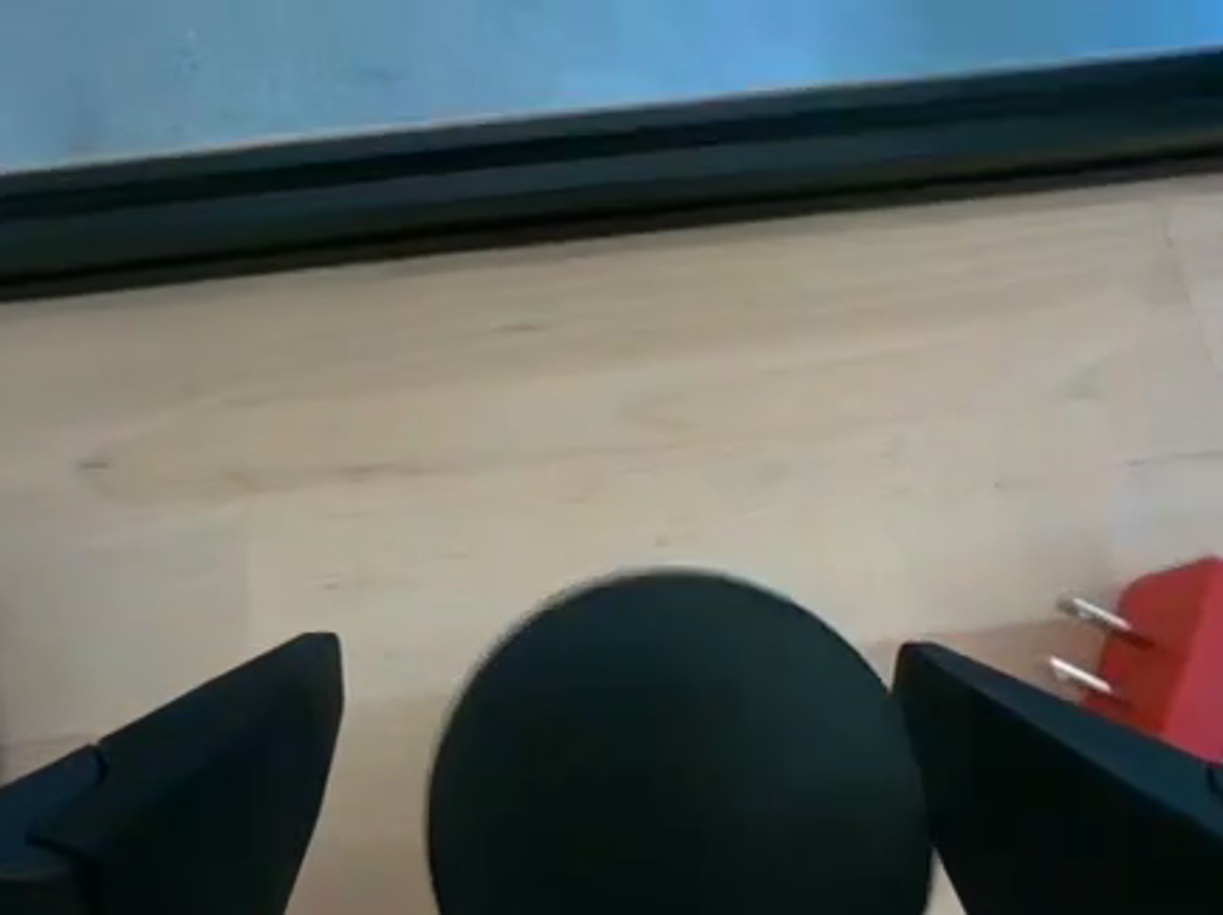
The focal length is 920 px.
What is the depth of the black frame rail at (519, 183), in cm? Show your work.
Real span ~ 2.5 cm
Endpoints: (513, 119), (525, 240)
Apparent span = sqrt((525 - 513)**2 + (240 - 119)**2) = 122 px
Depth = focal length * real span / apparent span = 920 * 2.5 / 122 = 18.9 cm
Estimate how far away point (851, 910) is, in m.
0.079
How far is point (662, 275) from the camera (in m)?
0.203
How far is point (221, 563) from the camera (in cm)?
18.6
